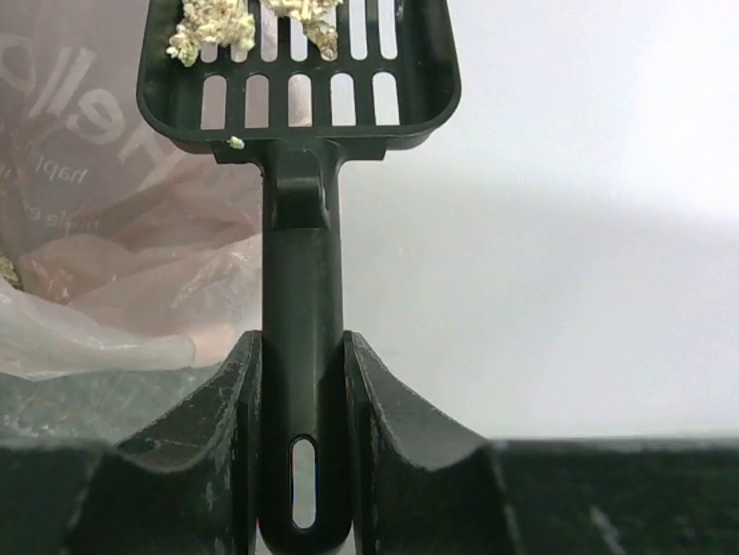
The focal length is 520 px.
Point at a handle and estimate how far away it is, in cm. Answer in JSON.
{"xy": [303, 396], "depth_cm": 12.8}
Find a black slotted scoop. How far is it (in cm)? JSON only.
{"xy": [300, 160], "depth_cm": 14.8}
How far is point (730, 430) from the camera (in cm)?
58.9
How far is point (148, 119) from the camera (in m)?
0.157
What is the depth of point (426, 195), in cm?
52.9
